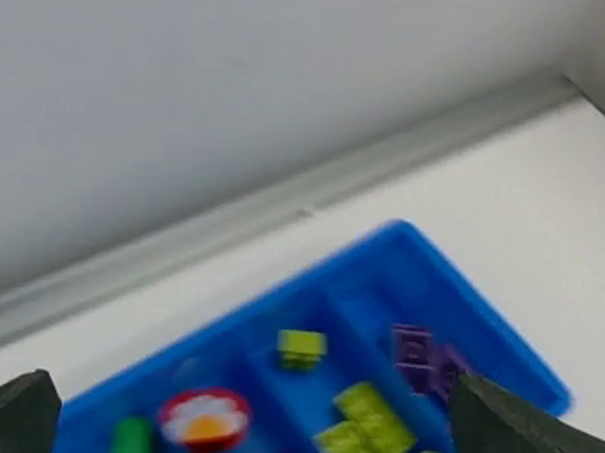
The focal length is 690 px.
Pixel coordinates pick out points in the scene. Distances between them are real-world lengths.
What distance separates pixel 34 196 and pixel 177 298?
146 millimetres

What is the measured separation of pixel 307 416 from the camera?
1.754 ft

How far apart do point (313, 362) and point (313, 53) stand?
0.256 metres

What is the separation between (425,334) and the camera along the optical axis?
55.4 centimetres

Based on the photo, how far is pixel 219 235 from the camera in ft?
2.102

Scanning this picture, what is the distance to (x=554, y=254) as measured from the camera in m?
0.685

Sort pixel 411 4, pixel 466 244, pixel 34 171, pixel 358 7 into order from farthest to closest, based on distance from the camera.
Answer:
1. pixel 466 244
2. pixel 411 4
3. pixel 358 7
4. pixel 34 171

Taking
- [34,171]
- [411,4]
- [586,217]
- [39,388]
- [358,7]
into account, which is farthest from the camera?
[586,217]

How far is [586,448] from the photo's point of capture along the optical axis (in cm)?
9.6

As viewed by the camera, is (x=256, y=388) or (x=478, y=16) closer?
(x=256, y=388)

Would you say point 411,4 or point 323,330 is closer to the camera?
point 323,330

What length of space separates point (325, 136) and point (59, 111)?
29.0cm

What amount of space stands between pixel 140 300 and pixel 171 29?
226mm

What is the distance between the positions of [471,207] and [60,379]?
0.425 meters

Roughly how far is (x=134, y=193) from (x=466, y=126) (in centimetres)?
38.3

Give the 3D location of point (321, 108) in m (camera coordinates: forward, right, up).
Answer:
(0.659, 0.018, 0.108)

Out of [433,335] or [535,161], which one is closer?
[433,335]

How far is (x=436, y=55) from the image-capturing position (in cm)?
71.0

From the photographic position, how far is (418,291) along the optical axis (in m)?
0.572

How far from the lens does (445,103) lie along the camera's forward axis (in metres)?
0.788

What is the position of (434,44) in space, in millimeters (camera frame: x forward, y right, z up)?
(694, 127, 174)

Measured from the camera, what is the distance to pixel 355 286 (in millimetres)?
605

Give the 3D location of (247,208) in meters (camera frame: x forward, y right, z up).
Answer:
(0.665, -0.052, 0.016)
